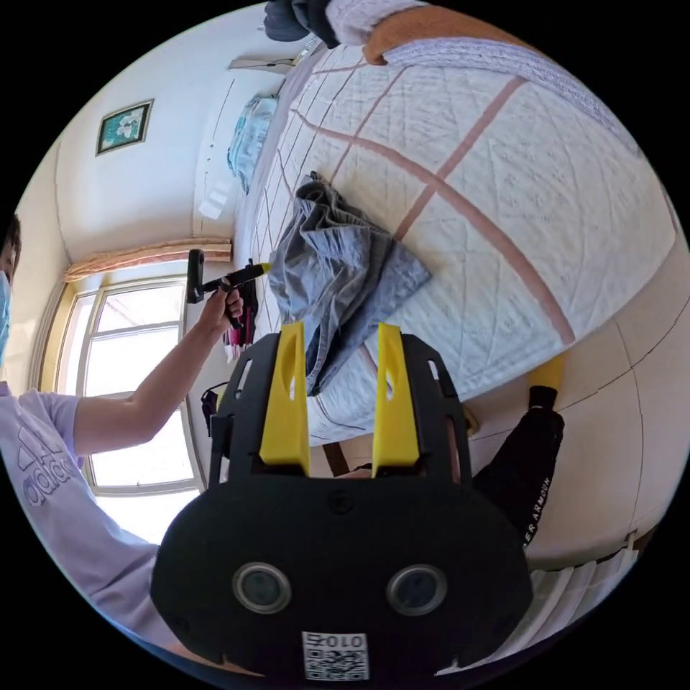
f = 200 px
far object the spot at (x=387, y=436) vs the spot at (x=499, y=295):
the spot at (x=499, y=295)
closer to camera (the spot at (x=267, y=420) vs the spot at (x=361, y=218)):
the spot at (x=267, y=420)
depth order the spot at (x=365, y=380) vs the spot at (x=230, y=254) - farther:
the spot at (x=230, y=254)
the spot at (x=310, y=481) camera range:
5 centimeters
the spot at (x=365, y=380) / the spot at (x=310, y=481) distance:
24 centimeters
